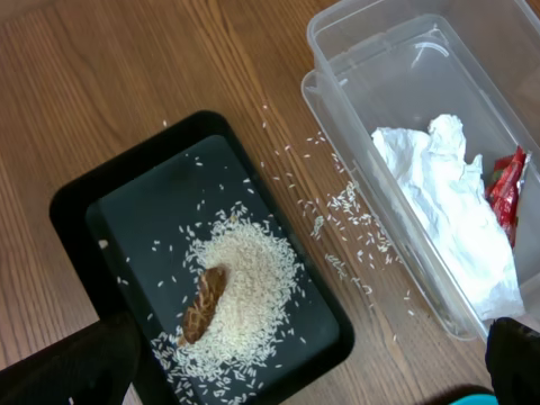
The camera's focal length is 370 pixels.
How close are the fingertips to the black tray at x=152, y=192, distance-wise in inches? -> 13.1 in
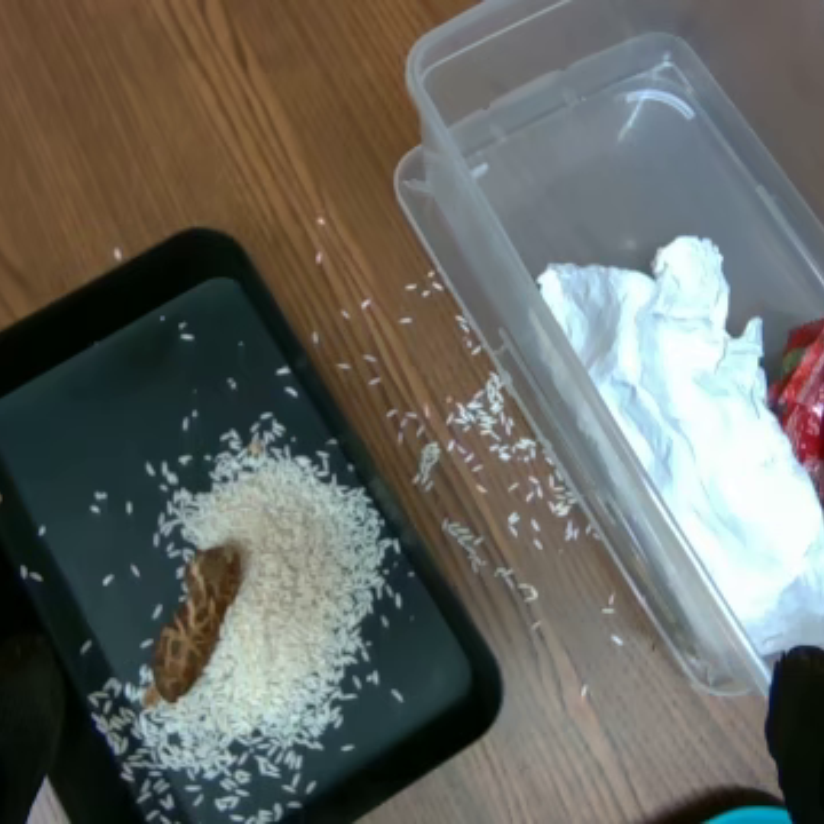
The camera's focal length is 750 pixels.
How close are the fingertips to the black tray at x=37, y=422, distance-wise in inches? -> 13.5 in
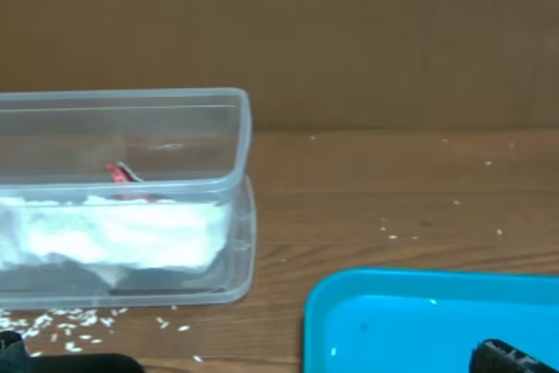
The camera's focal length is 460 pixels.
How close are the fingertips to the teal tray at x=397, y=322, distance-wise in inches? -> 10.0 in
